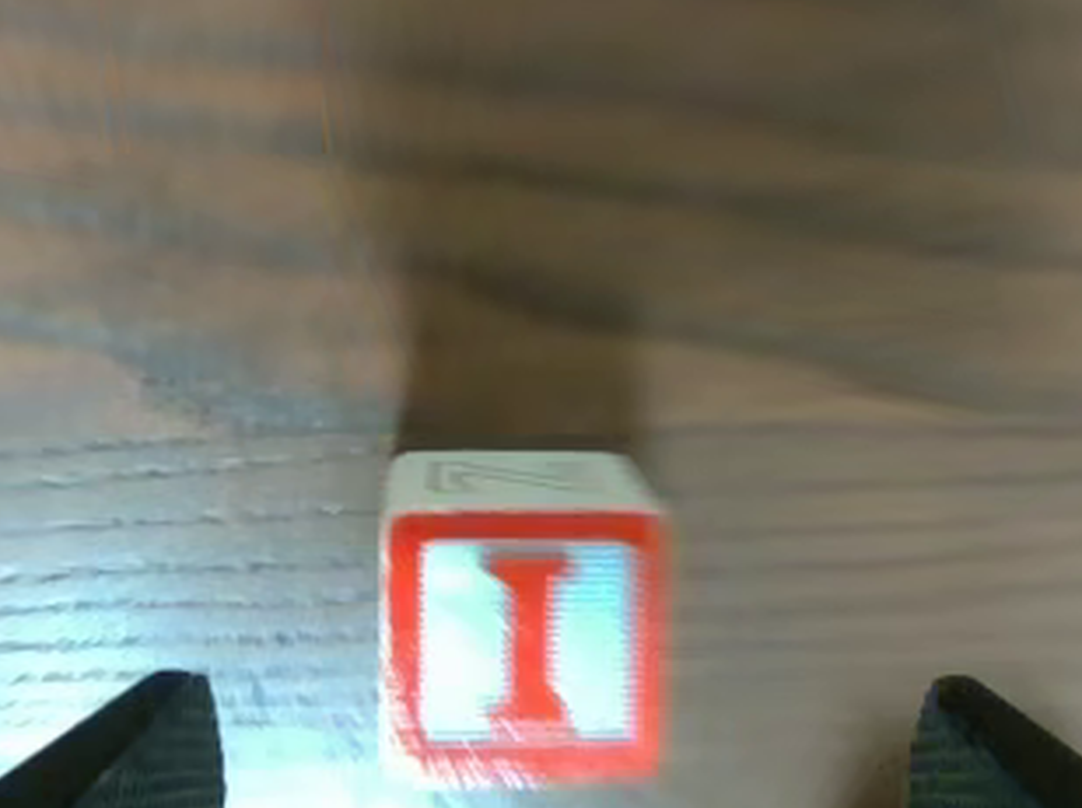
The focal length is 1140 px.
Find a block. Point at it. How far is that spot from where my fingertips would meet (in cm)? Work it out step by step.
Where the fingertips would meet: pixel (545, 739), depth ≈ 9.5 cm
Block: pixel (526, 540), depth ≈ 12.1 cm
Forward = object depth - fingertip depth = 12.1 - 9.5 = 2.6 cm
Right of the fingertips ≈ -0.2 cm
Down from the fingertips ≈ -1.2 cm
Distance = sqrt(forward^2 + right^2 + down^2) = sqrt(2.6^2 + (-0.2)^2 + (-1.2)^2) = 2.9 cm
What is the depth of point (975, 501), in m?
0.158
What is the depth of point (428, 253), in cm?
14.7
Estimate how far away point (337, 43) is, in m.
0.143
